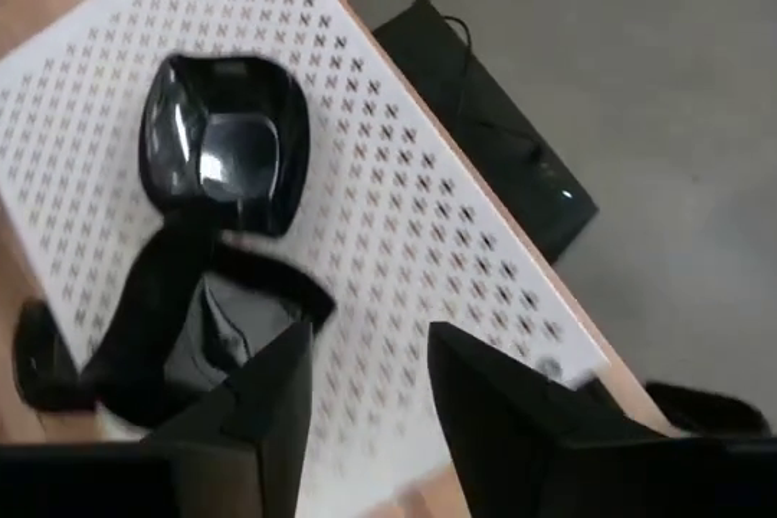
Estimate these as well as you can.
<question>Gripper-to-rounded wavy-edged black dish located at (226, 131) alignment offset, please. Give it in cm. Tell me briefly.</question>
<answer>5.9 cm to the left and 3.5 cm up.</answer>
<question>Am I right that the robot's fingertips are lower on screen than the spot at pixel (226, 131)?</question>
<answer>Yes.</answer>
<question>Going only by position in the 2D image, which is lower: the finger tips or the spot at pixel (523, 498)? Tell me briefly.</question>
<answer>The spot at pixel (523, 498) is lower in the 2D image.</answer>
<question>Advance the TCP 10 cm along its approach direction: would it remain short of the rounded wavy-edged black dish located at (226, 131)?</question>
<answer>Yes.</answer>
